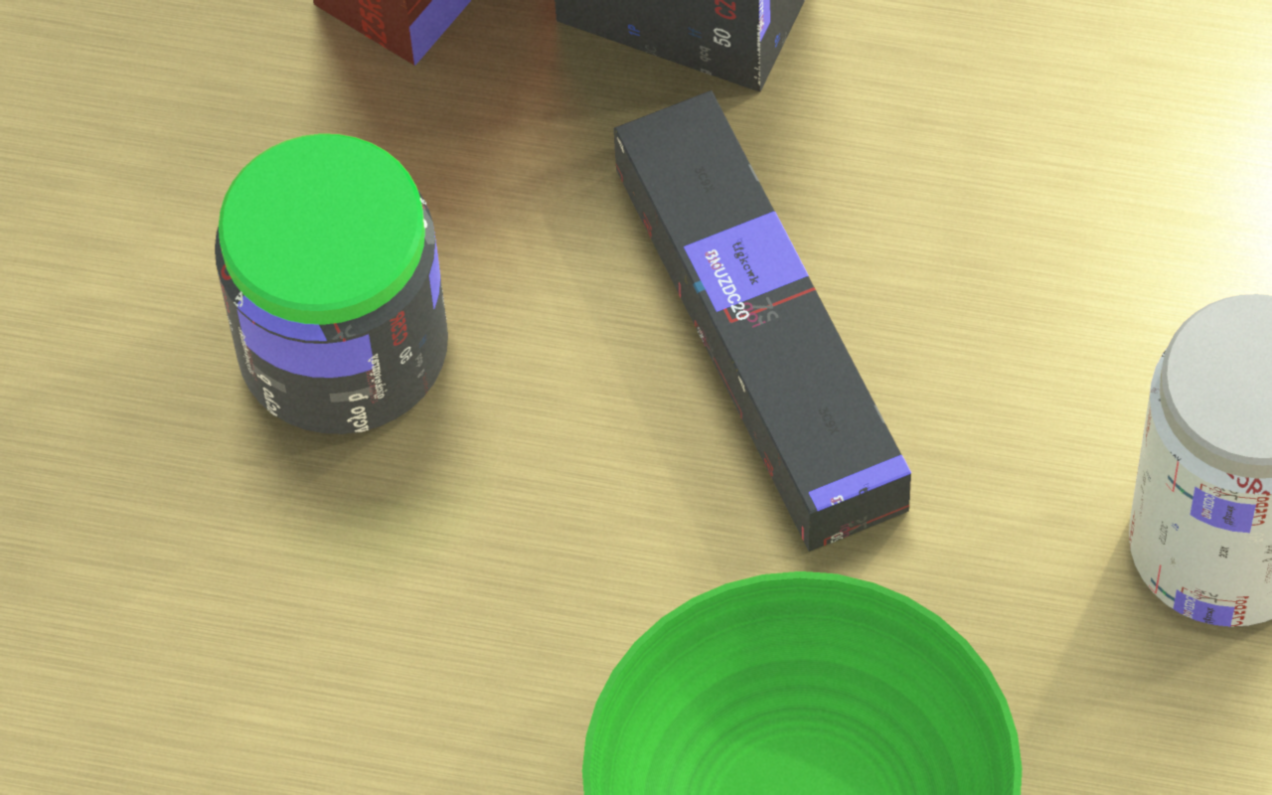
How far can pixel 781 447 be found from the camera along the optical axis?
5.992 feet

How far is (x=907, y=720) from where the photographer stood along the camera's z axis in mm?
1795

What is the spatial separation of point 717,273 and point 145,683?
0.289 metres

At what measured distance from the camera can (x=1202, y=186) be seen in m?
1.920

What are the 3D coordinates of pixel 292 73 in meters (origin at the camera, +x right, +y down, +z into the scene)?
(-0.149, -0.141, 1.959)

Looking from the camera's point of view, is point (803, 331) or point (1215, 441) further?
point (803, 331)

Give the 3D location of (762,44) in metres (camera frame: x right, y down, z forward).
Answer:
(0.054, -0.150, 1.917)

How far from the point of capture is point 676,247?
187.1cm

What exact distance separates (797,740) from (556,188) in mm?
278

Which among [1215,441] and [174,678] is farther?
[174,678]

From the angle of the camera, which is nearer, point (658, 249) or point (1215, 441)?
point (1215, 441)

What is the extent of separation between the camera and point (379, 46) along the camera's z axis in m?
1.965

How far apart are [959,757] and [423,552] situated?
0.786 ft

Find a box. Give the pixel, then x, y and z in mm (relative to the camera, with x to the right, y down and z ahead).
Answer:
(762,321), at (52, -31, 1854)

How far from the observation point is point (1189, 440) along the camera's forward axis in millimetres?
1707

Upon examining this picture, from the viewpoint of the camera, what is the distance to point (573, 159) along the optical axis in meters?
1.935

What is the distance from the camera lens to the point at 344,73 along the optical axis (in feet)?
6.426

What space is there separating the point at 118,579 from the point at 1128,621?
412 millimetres
